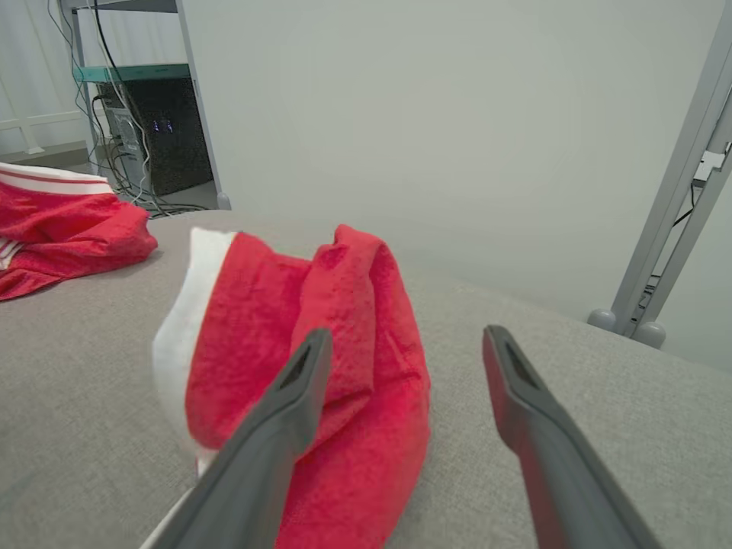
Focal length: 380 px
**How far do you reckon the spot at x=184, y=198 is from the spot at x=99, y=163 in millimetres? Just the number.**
332

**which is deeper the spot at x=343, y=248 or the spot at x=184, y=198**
spot at x=184, y=198

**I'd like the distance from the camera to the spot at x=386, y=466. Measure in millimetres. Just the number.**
152

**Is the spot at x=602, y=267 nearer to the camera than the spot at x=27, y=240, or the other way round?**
spot at x=27, y=240

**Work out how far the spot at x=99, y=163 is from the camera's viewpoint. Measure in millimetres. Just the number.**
1569

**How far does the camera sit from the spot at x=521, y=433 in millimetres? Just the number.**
75

